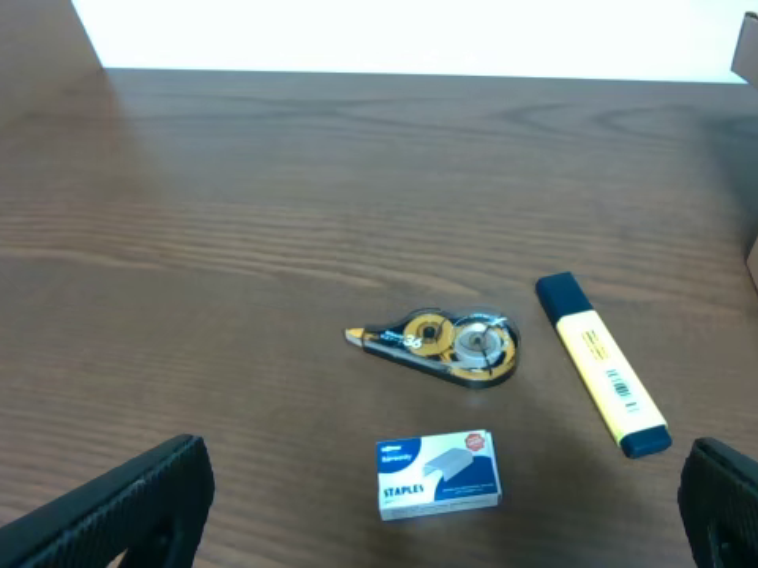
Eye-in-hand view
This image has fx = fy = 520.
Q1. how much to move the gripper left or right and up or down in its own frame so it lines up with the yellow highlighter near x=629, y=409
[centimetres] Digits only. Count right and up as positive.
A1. (8.9, -8.8)

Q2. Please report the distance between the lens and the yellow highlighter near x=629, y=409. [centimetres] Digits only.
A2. 24.3

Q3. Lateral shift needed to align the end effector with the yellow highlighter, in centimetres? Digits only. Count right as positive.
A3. 8.9

